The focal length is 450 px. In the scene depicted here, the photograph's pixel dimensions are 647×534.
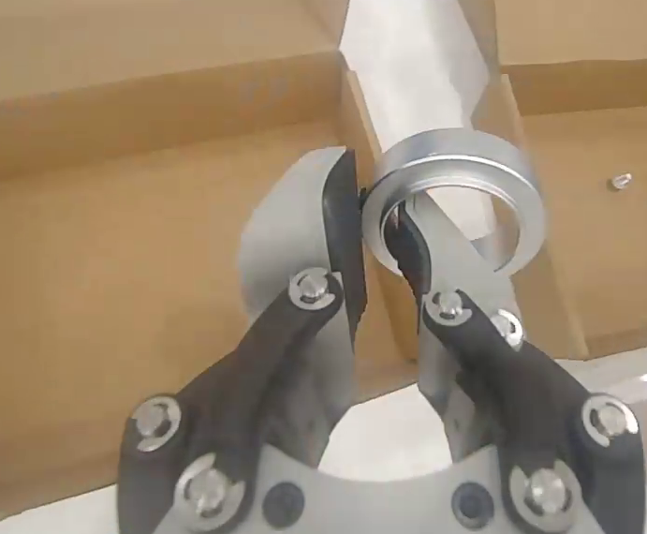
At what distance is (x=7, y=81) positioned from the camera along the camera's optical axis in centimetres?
31.1

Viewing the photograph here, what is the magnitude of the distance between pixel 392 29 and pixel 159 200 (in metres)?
0.258

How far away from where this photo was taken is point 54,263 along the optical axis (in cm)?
34.1

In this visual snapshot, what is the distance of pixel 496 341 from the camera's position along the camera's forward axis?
85 mm

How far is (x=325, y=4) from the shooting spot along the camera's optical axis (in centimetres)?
33.8

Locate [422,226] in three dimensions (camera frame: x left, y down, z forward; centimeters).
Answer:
(-2.7, -1.1, 11.9)

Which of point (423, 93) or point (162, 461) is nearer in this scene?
point (162, 461)

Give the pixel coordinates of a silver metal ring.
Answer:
(460, 152)

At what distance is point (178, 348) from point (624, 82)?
42.5cm

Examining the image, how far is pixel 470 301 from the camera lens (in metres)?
0.096

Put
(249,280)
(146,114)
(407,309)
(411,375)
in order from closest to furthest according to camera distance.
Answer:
(249,280) → (411,375) → (407,309) → (146,114)

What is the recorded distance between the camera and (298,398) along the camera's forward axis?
8.6 centimetres

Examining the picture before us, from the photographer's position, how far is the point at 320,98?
0.347 m

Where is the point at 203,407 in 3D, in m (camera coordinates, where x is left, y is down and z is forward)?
(0.019, 0.022, 0.079)

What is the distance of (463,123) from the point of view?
1.233 feet

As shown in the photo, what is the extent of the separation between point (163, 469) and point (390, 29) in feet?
1.369

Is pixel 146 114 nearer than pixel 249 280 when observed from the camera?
No

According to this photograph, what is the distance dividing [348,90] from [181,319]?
0.657 feet
